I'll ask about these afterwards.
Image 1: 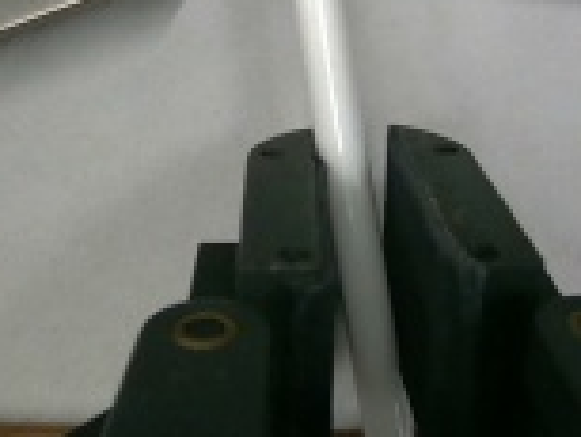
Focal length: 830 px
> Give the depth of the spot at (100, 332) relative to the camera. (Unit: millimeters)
About 111 millimeters.
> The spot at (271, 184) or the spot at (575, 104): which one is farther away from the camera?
That's the spot at (575, 104).
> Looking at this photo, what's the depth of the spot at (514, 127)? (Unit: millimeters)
The camera is 114 millimeters from the spot at (514, 127).
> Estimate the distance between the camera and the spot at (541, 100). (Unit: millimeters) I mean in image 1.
Its depth is about 114 millimeters.
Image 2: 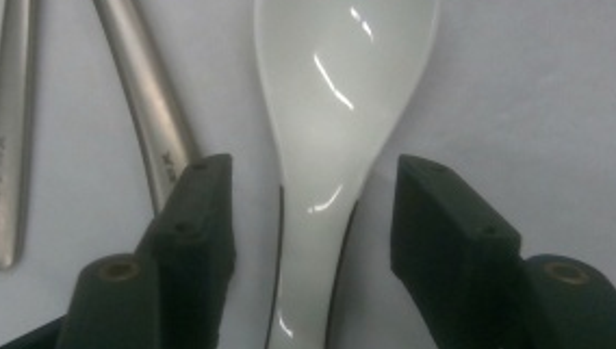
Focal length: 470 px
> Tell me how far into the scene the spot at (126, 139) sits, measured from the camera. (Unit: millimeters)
Around 128 millimeters.
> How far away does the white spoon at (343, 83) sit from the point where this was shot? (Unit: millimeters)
It's about 114 millimeters away.
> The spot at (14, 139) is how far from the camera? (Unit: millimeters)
The depth is 127 millimeters.
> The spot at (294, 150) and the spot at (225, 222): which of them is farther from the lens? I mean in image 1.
The spot at (225, 222) is the farther one.
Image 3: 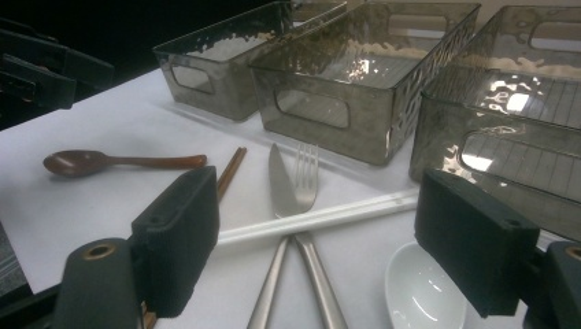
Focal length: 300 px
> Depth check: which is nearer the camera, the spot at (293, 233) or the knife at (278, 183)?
The spot at (293, 233) is the nearer one.
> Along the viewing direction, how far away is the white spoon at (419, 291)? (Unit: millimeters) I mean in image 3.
It's about 163 millimeters away.
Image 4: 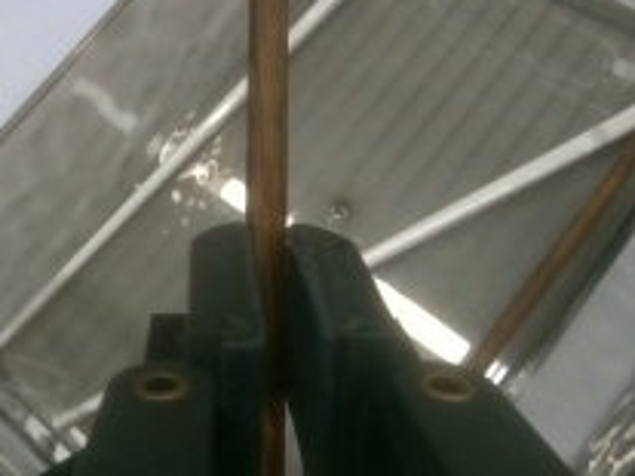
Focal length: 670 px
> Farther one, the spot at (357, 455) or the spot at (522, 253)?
The spot at (522, 253), I'd say.
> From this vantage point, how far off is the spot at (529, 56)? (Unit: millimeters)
I'd estimate 265 millimeters.
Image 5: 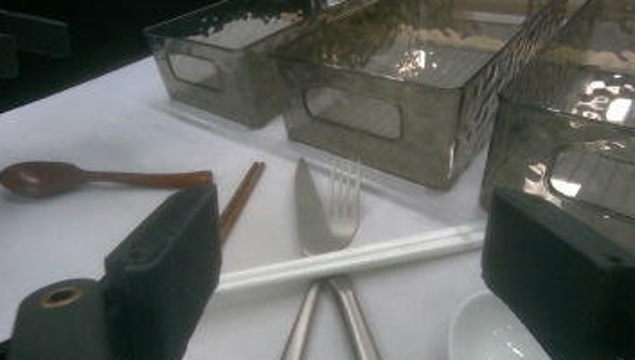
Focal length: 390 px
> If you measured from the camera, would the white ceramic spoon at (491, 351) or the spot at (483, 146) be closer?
The white ceramic spoon at (491, 351) is closer to the camera.
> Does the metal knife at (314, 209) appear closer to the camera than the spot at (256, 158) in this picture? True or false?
True.
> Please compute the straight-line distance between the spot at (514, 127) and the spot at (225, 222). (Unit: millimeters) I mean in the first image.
approx 42 millimeters
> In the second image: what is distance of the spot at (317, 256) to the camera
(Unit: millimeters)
118 millimeters or so.
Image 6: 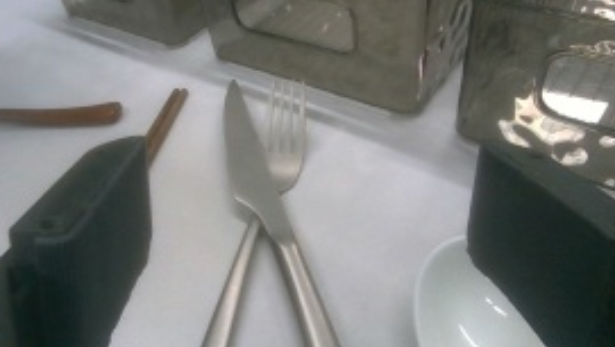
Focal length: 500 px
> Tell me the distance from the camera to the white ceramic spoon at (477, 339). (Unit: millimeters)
Estimated at 169 millimeters.
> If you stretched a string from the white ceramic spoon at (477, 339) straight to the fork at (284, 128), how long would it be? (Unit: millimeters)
I get 148 millimeters.
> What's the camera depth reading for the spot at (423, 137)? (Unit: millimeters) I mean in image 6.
It's 259 millimeters away.
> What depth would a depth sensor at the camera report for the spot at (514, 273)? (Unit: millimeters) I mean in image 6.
About 89 millimeters.
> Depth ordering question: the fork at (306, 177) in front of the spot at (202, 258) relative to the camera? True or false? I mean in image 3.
False.
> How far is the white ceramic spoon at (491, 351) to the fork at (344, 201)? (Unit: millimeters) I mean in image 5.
Estimated: 135 millimeters.
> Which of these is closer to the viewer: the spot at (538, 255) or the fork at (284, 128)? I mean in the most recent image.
Should be the spot at (538, 255).
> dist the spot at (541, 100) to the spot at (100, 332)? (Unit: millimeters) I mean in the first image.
Looks like 68 millimeters.
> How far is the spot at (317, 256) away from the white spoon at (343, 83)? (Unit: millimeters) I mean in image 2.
~43 millimeters
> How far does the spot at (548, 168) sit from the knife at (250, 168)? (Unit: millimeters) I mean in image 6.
I'd say 170 millimeters.
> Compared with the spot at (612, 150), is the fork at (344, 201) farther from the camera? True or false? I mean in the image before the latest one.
True.
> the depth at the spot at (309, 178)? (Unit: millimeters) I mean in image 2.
115 millimeters, roughly.
